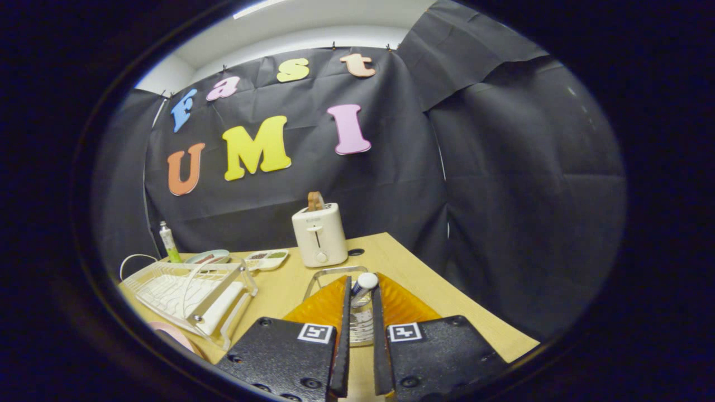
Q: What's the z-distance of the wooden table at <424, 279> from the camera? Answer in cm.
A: 32.0
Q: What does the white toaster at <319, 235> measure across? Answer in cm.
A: 12.4
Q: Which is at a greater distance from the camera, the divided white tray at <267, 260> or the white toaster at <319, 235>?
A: divided white tray
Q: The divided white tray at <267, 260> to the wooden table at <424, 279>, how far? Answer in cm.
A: 47.4
